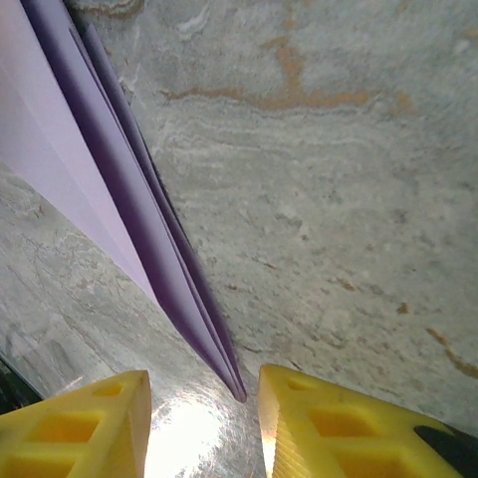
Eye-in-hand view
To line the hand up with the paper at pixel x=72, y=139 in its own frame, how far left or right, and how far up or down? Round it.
Left: 4 cm; up: 5 cm.
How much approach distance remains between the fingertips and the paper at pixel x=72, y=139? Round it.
4 cm.
